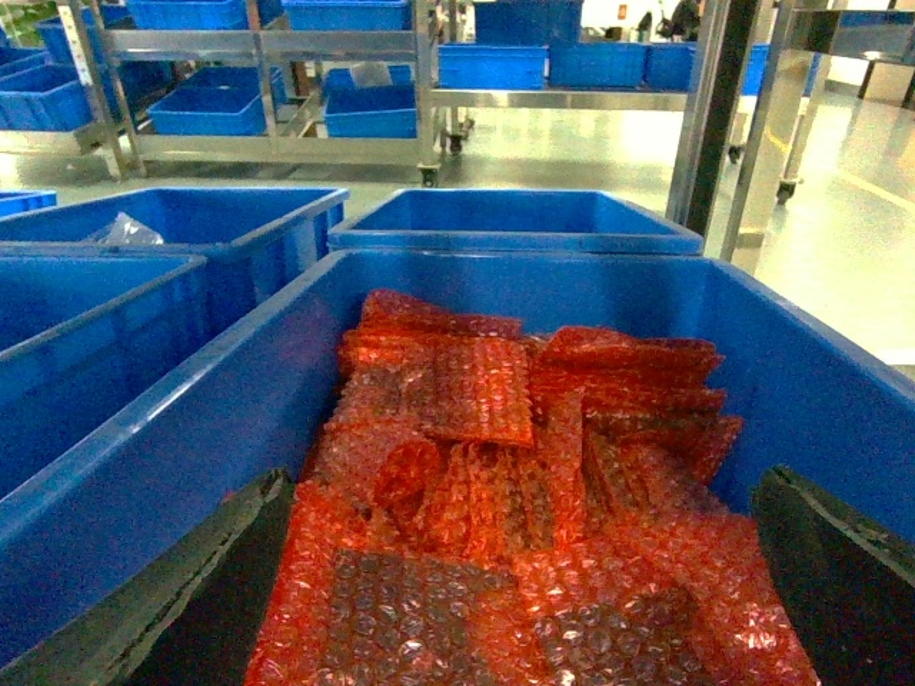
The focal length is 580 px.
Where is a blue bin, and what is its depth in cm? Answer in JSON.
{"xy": [566, 210], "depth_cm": 95.3}
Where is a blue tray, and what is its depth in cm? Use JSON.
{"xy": [259, 235], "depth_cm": 59.7}
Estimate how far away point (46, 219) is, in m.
0.74
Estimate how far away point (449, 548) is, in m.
0.29
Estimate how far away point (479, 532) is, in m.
0.30
